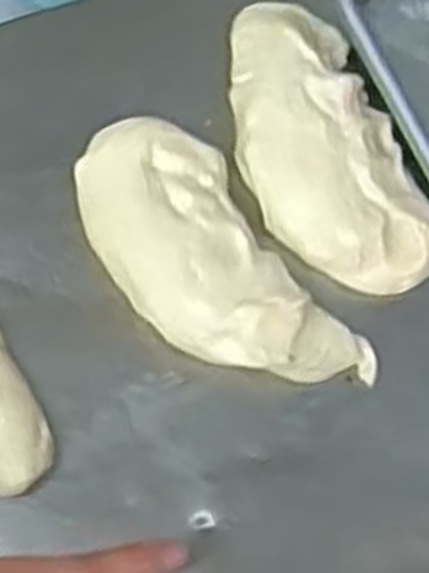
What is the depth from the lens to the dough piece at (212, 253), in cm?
48.1
